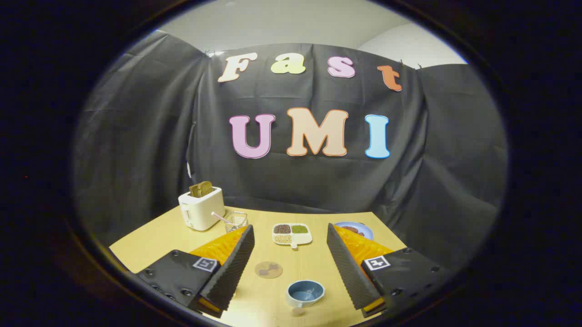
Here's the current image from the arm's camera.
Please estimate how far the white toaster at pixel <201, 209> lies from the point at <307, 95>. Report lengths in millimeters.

Roughly 867 millimetres in a straight line.

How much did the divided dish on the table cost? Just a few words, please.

Can't tell from the photo.

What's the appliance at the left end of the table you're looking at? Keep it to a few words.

A white toaster.

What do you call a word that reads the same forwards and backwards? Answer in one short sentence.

It's called a palindrome.

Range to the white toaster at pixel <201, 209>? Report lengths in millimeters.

That's 466 millimetres.

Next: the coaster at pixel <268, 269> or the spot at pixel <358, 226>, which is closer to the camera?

It looks like the coaster is nearer.

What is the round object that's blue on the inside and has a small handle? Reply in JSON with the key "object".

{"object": "cup"}

